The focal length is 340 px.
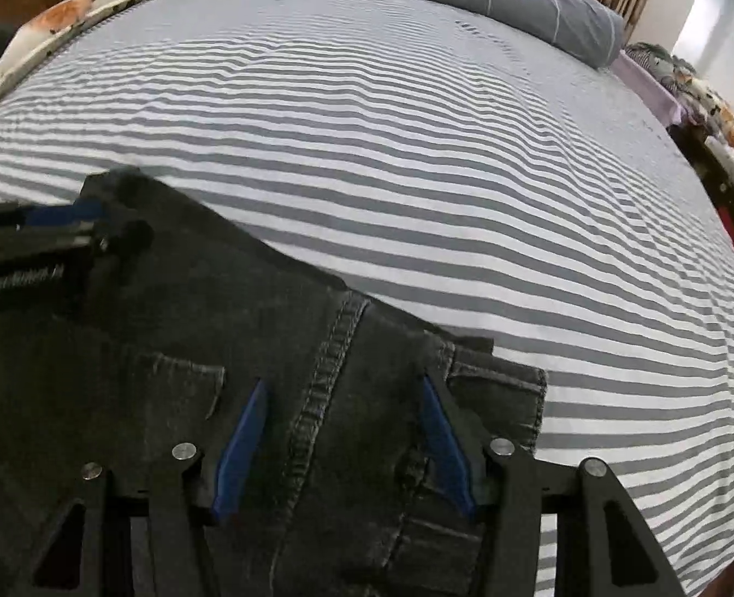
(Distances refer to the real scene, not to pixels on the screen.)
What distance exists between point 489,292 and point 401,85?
9.27 inches

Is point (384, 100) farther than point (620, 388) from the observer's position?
Yes

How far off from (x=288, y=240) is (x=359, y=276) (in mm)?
44

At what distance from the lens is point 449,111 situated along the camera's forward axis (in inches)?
10.83

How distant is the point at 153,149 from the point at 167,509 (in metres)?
0.251

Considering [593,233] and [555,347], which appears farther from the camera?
[593,233]

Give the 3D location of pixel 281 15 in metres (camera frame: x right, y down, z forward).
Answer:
(-0.123, -0.445, 0.374)

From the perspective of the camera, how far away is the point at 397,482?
10.4cm

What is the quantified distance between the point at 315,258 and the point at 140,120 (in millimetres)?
226

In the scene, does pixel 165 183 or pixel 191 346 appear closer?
pixel 191 346

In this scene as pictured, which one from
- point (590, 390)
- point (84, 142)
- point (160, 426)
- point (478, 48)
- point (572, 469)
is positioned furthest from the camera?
point (478, 48)

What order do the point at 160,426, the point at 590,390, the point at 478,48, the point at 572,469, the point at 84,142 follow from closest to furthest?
the point at 572,469 < the point at 160,426 < the point at 590,390 < the point at 84,142 < the point at 478,48

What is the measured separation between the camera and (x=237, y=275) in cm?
13.6

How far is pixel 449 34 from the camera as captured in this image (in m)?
0.422

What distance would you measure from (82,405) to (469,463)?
6.08 inches

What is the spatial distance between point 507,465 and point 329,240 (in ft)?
0.481

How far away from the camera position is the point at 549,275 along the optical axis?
19.8 centimetres

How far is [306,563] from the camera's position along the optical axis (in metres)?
0.089

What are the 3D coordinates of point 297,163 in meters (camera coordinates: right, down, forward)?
(-0.046, -0.091, 0.209)

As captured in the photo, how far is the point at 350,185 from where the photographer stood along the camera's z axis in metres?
0.205

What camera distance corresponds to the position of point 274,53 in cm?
29.7

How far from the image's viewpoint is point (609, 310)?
0.196 m

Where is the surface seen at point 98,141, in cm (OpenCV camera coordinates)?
(-23.4, -14.0, 20.0)
